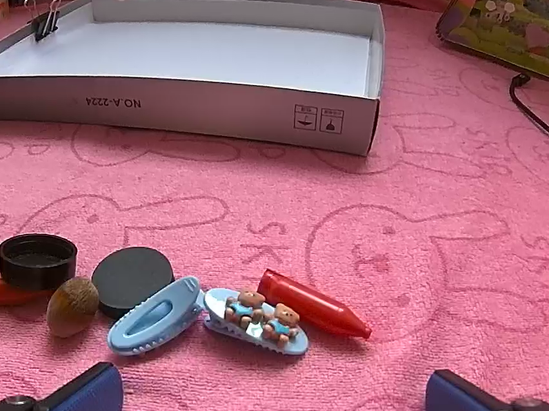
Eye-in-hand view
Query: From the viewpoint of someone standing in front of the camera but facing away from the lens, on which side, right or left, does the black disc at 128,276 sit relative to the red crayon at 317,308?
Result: left
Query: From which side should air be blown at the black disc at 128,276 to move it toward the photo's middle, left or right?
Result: left
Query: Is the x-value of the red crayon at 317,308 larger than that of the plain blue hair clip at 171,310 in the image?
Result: yes
